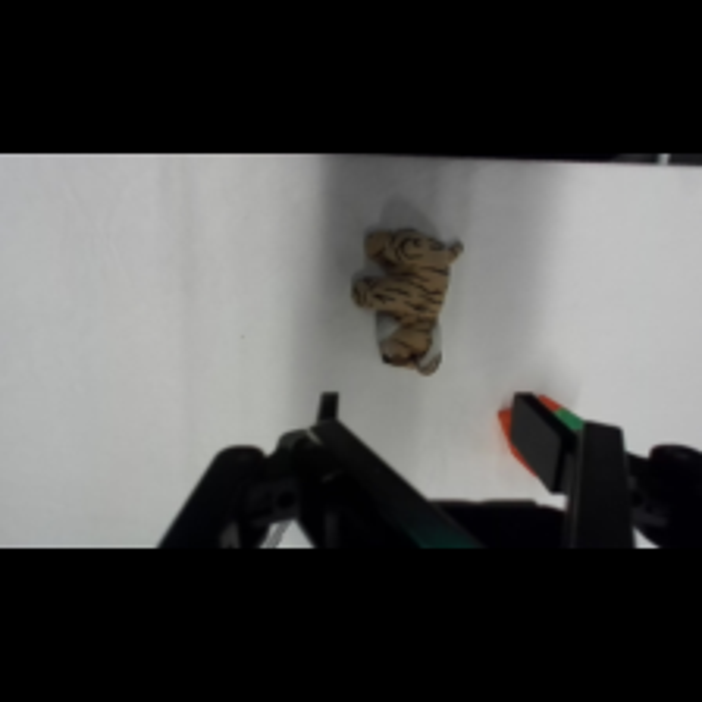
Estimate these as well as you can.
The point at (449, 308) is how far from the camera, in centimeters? 40.2
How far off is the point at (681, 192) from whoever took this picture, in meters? 0.389
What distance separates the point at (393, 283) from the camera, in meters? 0.338
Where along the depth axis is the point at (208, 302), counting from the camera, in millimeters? 391
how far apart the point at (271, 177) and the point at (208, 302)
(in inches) 5.5
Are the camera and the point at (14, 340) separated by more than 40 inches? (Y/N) N.
